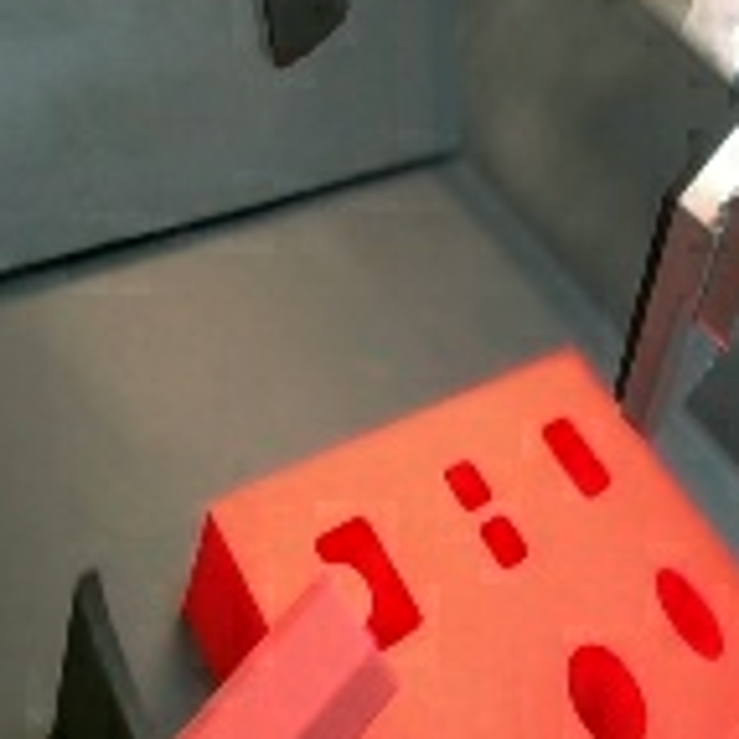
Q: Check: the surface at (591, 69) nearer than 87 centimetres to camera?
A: Yes
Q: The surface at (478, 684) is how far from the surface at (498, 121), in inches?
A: 15.2 inches
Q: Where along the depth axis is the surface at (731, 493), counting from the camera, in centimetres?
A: 51.1 centimetres
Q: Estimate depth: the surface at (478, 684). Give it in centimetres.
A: 29.9 centimetres
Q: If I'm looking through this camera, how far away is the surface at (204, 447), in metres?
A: 0.381 metres
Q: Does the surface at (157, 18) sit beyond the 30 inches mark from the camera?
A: No
